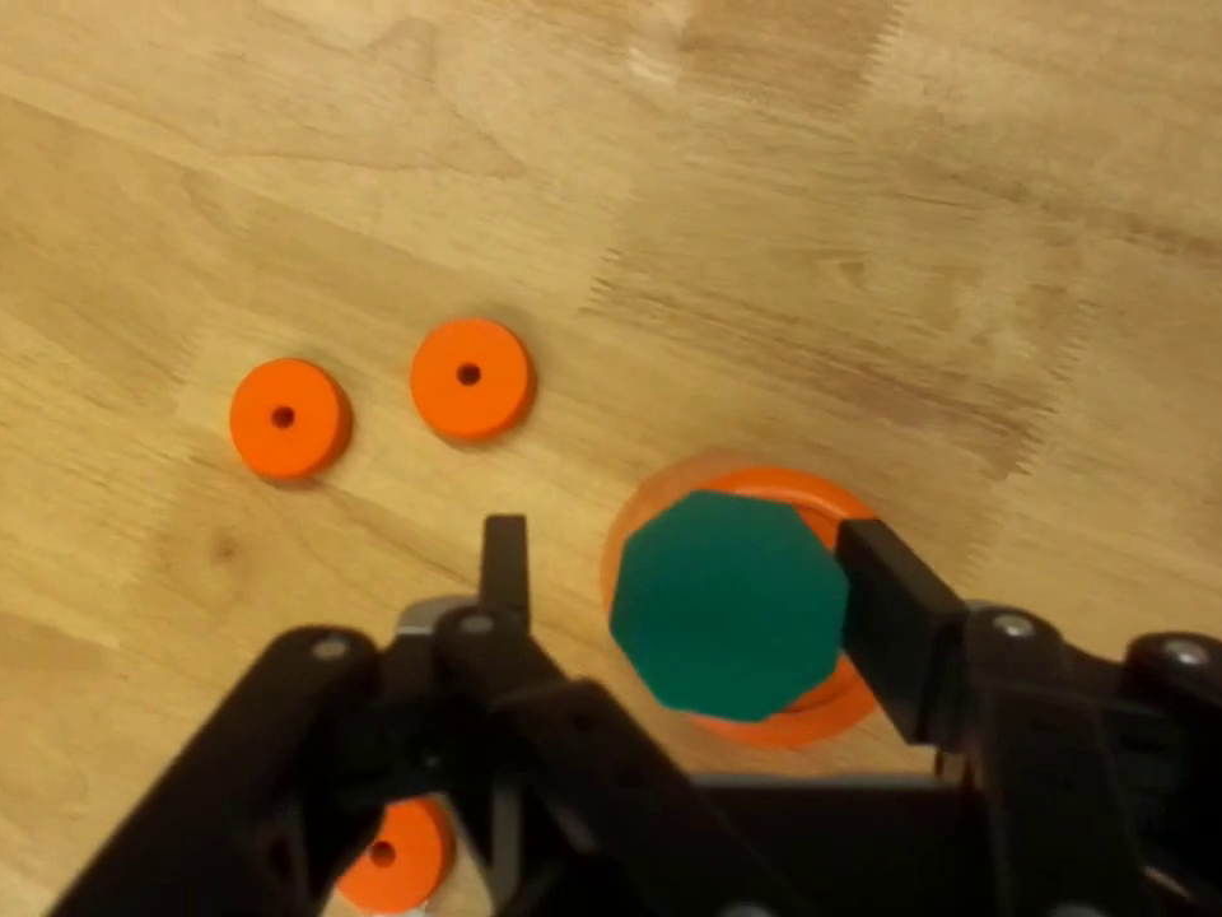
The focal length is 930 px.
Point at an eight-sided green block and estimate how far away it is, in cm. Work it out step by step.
Location: (730, 594)
Endpoints: (710, 715), (748, 498)
Size in the image = √((748 − 710)² + (715 − 498)²) = 220 px
Actual size ≈ 4.5 cm
Depth = focal length × actual size ÷ size in the image = 930 × 4.5 ÷ 220 = 19.0 cm
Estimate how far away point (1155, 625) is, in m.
0.257
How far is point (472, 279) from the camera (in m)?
0.290
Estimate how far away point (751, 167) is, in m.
0.280
